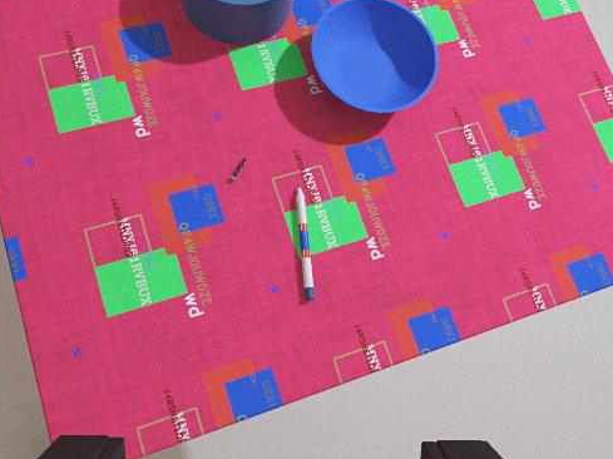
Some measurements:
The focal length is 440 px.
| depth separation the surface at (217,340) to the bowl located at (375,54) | 8.4 centimeters |
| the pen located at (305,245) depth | 35.4 centimeters |
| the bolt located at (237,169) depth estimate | 36.3 centimeters |
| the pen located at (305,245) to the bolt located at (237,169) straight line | 8.3 centimeters |
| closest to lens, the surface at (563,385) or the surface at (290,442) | the surface at (290,442) |
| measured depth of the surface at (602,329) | 135.1 centimeters |
